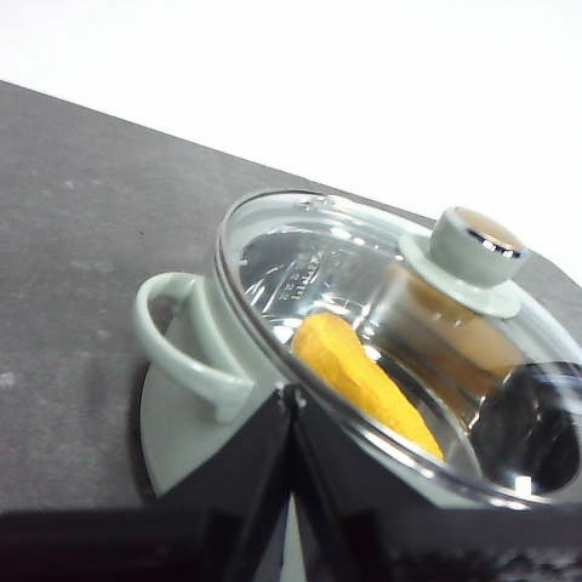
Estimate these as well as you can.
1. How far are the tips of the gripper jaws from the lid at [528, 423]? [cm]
around 26.3 cm
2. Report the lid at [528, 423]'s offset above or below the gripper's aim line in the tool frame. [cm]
12.5 cm down
